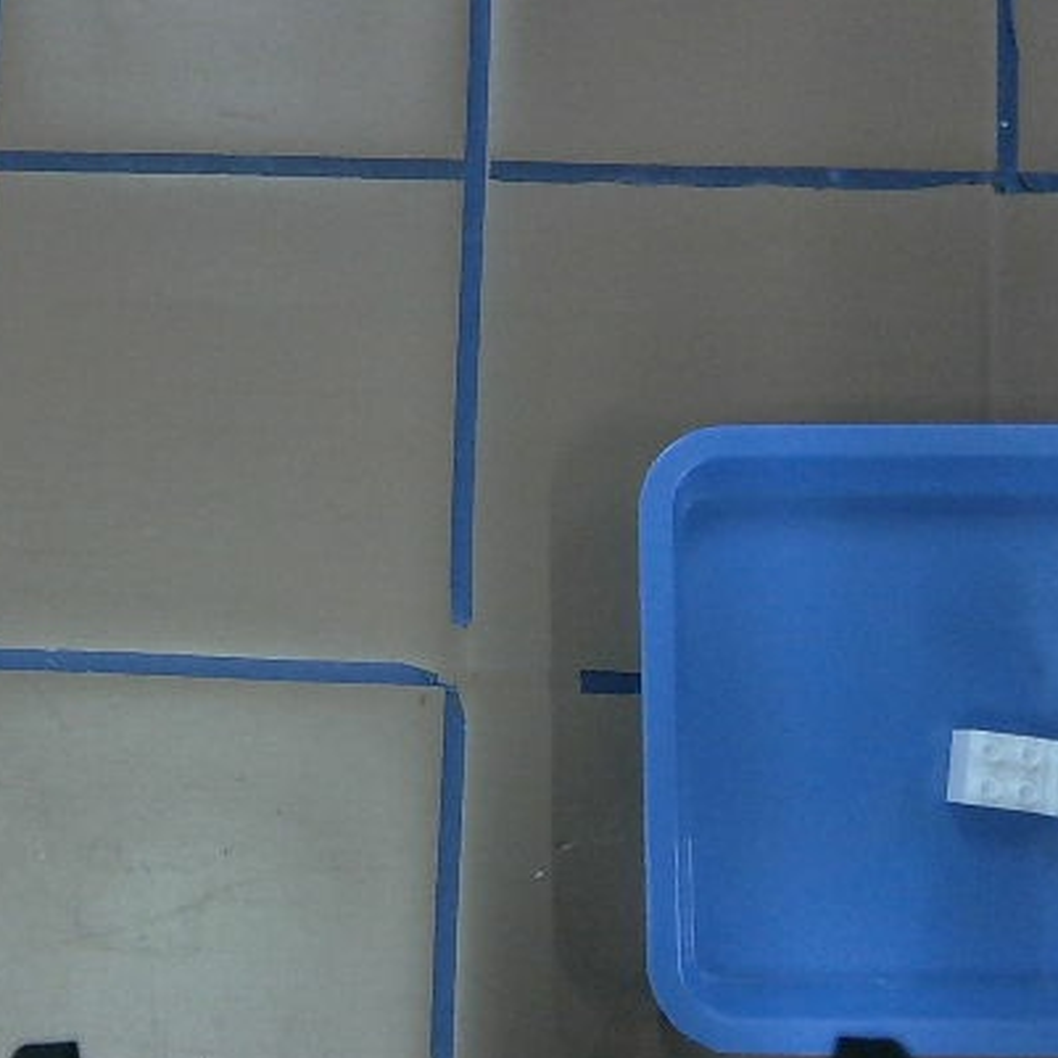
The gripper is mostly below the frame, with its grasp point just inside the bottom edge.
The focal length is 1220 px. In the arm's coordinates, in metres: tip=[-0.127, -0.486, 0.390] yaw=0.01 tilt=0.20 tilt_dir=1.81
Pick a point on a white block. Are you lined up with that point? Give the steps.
White block: at (998, 769)
Going straight down, the gripper lands at: (438, 821)
Offset right in the image ≈ 0.240 m
Offset up in the image ≈ 0.024 m
Image right, in the arm's axes = (cos(yaw), sin(yaw)) = (cos(0.01), sin(0.01)) = (1.000, 0.010)
Image up, in the arm's axes = (-sin(yaw), cos(yaw)) = (-0.010, 1.000)
Move = offset right × image right + offset up × image up = 0.240 × (1.000, 0.010) + 0.024 × (-0.010, 1.000) = (0.240, 0.026) m
Goal = tip + move = (-0.127, -0.486) + (0.240, 0.026) = (0.113, -0.460) m
Distance to move = √(0.240² + 0.026²) = 0.241 m
Lined up (within 0.02 m)? 0.241 ≥ 0.02, so no
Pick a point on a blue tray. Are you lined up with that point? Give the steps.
Blue tray: at (864, 594)
Going straight down, the gripper lands at: (438, 821)
Offset right in the image ≈ 0.192 m
Offset up in the image ≈ 0.101 m
Image right, in the arm's axes = (cos(yaw), sin(yaw)) = (cos(0.01), sin(0.01)) = (1.000, 0.010)
Image up, in the arm's axes = (-sin(yaw), cos(yaw)) = (-0.010, 1.000)
Move = offset right × image right + offset up × image up = 0.192 × (1.000, 0.010) + 0.101 × (-0.010, 1.000) = (0.191, 0.103) m
Goal = tip + move = (-0.127, -0.486) + (0.191, 0.103) = (0.064, -0.383) m
Distance to move = √(0.191² + 0.103²) = 0.217 m
Lined up (within 0.02 m)? 0.217 ≥ 0.02, so no
